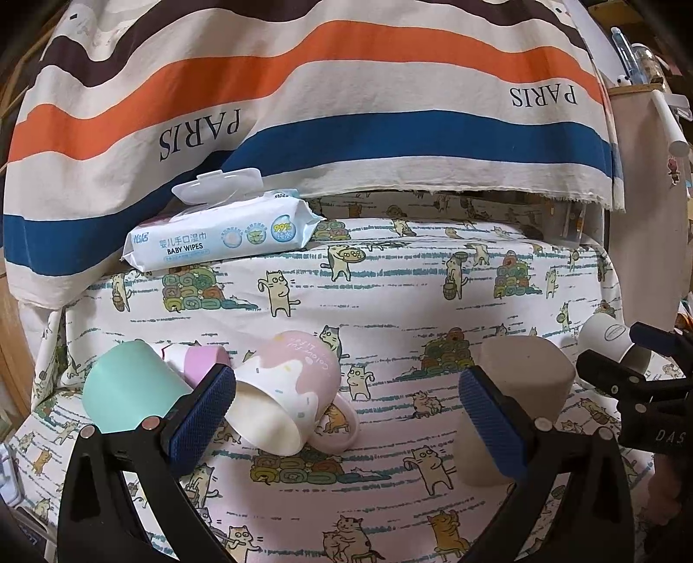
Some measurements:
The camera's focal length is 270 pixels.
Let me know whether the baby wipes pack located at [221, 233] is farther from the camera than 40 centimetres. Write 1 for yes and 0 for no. 0
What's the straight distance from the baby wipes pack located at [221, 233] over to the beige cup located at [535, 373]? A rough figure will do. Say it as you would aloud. twenty-seven centimetres
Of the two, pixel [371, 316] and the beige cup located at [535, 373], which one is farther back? pixel [371, 316]
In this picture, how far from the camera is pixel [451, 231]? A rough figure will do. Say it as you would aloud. thirty-seven centimetres
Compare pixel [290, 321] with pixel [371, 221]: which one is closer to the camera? pixel [290, 321]
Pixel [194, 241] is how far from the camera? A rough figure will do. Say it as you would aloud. twenty-two centimetres
